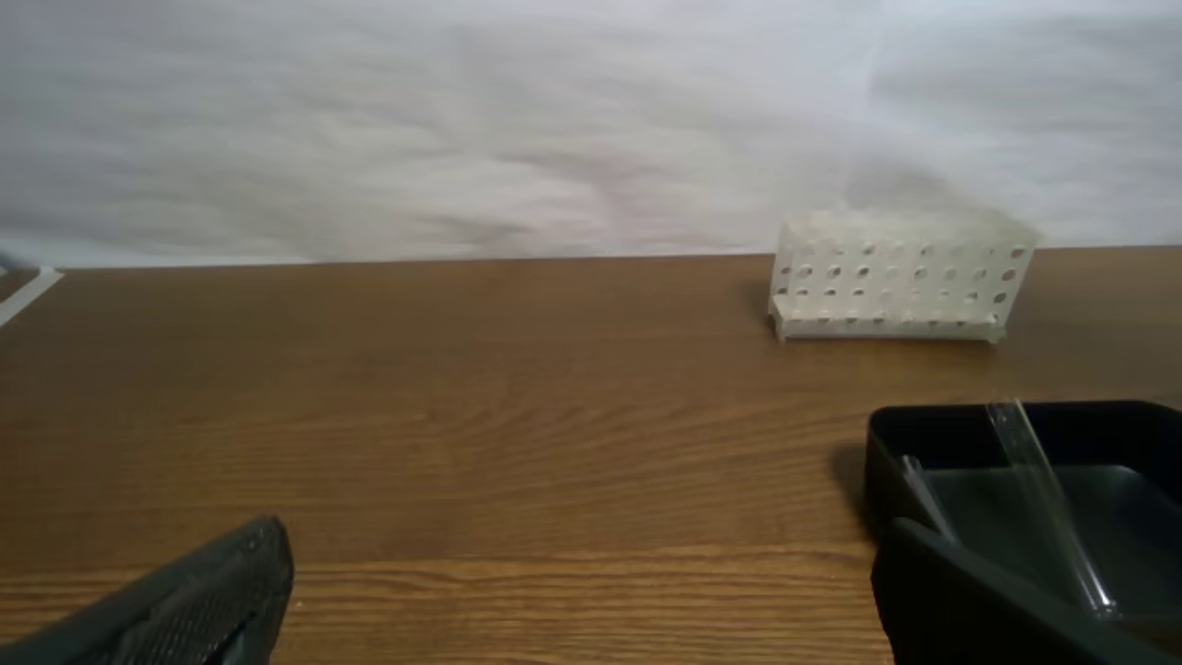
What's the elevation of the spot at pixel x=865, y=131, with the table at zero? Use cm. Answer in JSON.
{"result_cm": 12.6}
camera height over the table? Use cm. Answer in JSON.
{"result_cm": 25.5}
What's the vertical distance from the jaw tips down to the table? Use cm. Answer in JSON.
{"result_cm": 17.5}
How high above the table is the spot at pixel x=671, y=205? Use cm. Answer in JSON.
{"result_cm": 5.5}
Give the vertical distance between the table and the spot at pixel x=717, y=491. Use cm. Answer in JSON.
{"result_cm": 0.0}
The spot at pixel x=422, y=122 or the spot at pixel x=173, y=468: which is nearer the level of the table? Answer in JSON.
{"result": "spot at pixel x=173, y=468"}
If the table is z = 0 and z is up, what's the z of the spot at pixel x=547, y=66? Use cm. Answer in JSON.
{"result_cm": 18.8}
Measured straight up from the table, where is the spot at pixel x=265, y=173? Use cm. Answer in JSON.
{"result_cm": 9.7}
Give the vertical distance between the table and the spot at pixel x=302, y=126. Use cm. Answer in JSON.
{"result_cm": 14.0}
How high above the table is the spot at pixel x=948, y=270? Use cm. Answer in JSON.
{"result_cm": 6.1}
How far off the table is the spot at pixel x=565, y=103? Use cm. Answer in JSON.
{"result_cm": 15.6}
